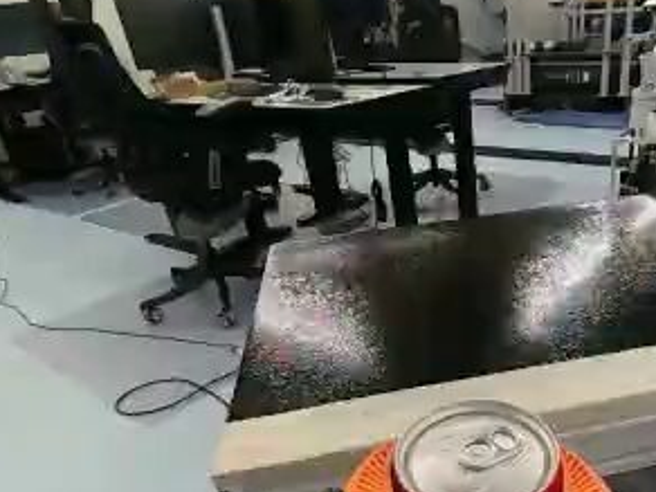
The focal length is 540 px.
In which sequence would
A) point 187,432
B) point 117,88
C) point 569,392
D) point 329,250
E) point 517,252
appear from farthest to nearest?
point 117,88 > point 187,432 > point 329,250 > point 517,252 > point 569,392

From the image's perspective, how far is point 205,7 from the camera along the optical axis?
2.983 metres

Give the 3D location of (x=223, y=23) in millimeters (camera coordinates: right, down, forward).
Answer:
(-426, -975, 2997)

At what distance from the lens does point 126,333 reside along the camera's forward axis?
8.121 feet

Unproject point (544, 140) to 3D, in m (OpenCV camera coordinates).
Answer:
(1.880, -0.952, 4.755)

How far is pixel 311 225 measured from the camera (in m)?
3.465

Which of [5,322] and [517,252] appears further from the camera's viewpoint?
[5,322]

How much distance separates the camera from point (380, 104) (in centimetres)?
210.9

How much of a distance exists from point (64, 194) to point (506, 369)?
5.308 m

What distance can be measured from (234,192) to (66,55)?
23.67 inches

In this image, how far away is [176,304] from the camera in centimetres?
268.6

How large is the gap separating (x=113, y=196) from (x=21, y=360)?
8.465 ft

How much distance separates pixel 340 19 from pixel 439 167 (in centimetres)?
140.1

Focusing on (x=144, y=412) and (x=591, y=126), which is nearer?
(x=144, y=412)

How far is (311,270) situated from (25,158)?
5773mm

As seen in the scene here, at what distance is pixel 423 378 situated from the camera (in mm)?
356

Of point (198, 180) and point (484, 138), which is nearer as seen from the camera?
point (198, 180)

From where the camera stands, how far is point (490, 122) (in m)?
5.734

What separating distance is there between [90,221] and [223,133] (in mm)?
2343

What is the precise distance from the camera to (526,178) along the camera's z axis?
3.836 meters

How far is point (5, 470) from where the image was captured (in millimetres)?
1725

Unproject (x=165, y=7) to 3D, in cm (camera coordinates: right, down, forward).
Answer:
(-66.5, -100.7, 298.3)

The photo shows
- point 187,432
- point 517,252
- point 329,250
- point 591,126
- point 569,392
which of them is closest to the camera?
point 569,392
